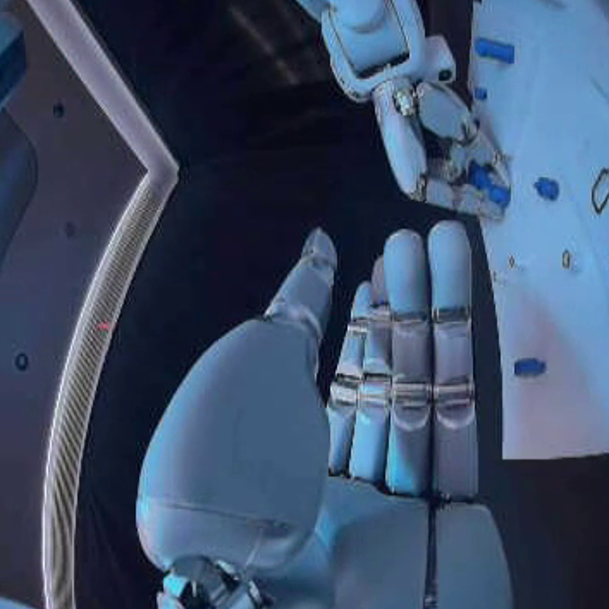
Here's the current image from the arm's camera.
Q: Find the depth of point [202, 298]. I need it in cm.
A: 98.7 cm
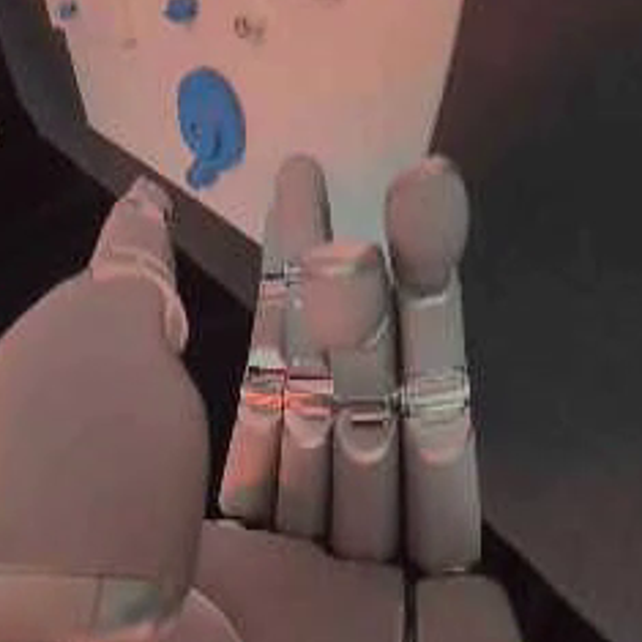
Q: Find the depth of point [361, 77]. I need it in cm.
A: 18.2 cm
